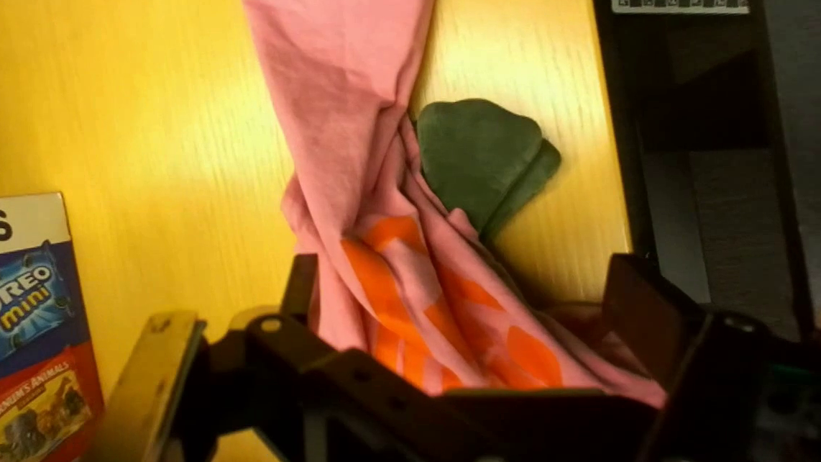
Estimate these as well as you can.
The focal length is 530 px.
Measure the width of the green stuffed toy from the image. (Unit: cm) Return JSON. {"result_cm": 7.8}
